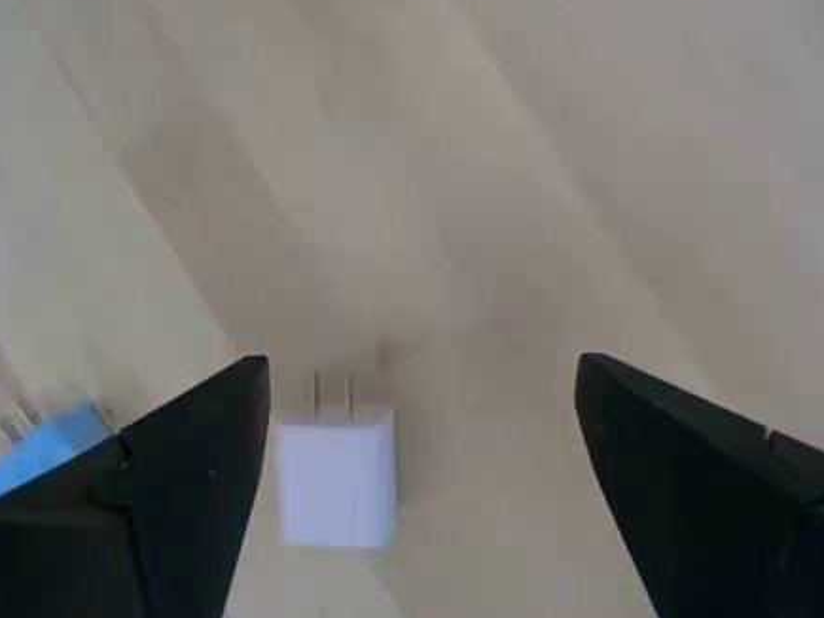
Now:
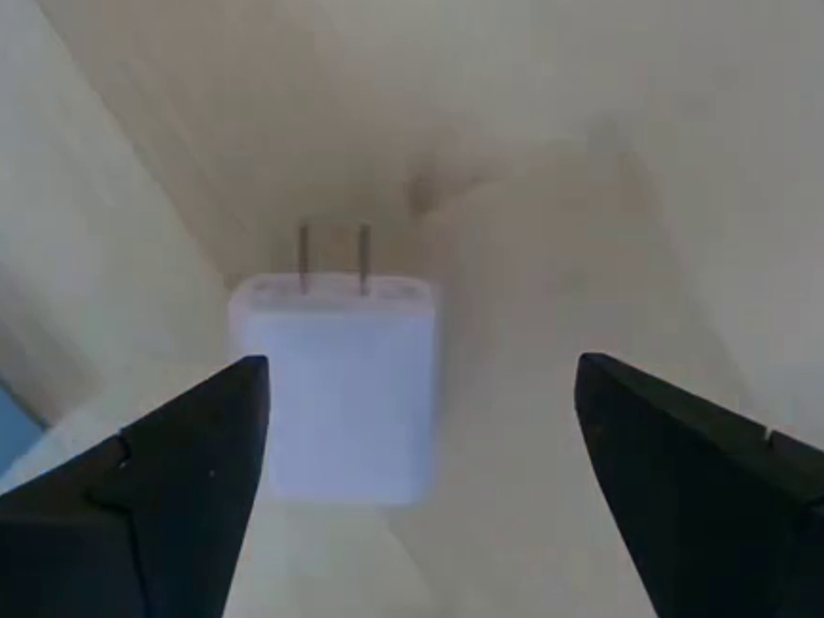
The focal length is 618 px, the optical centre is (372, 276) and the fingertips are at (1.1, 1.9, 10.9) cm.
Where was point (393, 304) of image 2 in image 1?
[369, 421]
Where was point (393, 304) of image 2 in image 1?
[369, 421]
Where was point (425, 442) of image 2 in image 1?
[393, 509]
